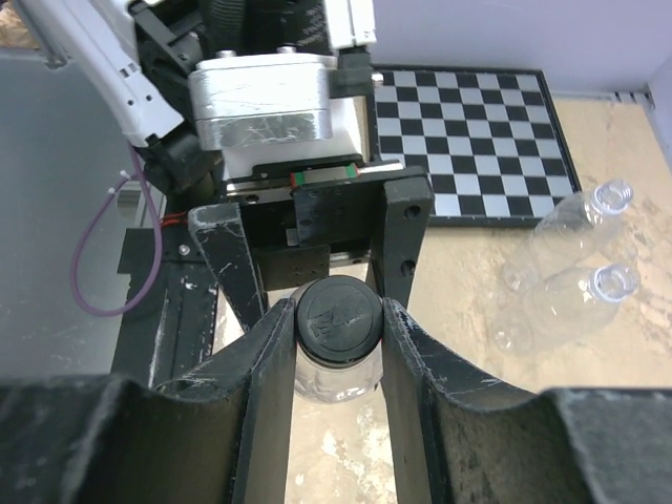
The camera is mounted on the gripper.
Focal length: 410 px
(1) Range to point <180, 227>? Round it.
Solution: 22 inches
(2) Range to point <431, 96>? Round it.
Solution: 26 inches
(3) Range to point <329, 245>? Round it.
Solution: 9 inches
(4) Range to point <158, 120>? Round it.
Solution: 17 inches
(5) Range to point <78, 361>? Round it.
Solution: 18 inches
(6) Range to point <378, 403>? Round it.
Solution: 19 inches
